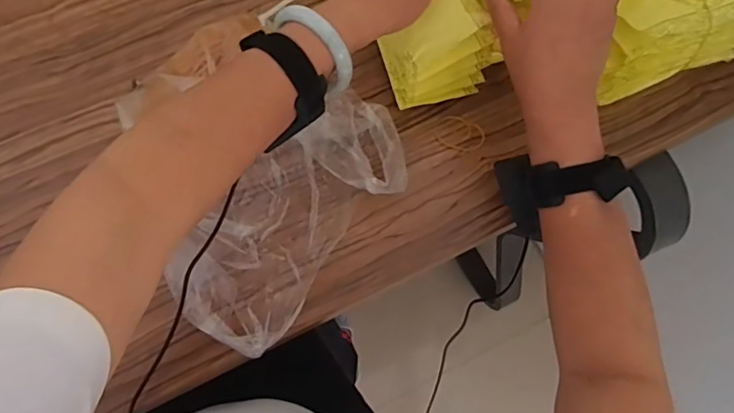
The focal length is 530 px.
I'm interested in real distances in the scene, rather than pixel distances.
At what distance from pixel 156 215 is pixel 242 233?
0.457ft

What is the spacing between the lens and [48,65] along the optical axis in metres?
0.559

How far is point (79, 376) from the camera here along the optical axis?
26.0cm

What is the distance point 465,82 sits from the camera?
0.536m

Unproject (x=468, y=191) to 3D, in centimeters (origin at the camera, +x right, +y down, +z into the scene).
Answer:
(9.8, -1.4, 51.3)

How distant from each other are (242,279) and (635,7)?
430 mm

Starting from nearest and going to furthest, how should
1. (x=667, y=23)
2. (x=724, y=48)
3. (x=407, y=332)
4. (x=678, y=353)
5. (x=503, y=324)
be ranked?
1. (x=667, y=23)
2. (x=724, y=48)
3. (x=678, y=353)
4. (x=503, y=324)
5. (x=407, y=332)

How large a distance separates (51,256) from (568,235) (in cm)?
35.2

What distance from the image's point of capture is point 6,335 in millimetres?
245

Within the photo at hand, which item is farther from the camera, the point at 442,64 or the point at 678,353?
the point at 678,353

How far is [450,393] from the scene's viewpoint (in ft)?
3.662

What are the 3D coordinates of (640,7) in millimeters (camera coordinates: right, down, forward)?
(246, -179, 474)

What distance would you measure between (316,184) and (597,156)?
24.8 cm

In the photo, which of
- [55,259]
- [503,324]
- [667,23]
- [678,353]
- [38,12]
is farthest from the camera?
[503,324]

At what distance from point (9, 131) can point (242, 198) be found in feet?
0.823

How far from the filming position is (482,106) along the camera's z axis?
54.1cm

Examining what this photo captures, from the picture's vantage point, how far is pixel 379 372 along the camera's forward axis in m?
1.217

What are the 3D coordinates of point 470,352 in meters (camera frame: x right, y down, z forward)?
(0.221, 0.313, 1.125)

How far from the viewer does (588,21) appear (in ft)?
1.358

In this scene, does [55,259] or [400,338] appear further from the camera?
[400,338]

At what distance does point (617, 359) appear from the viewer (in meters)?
0.383

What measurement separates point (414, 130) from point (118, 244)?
0.320 meters
